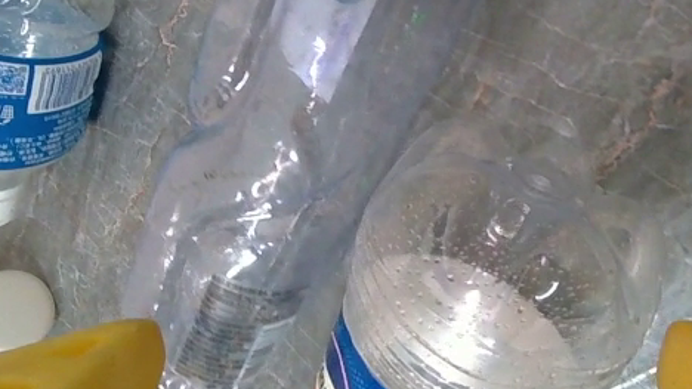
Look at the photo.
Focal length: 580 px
To put the blue label at pixel (x=6, y=113) at the image centre by sliding the object itself, should it move right or left?
Right
On a centred gripper, which side is a bumper pad against the blue label at pixel (x=6, y=113) least needed, right or left?
Right
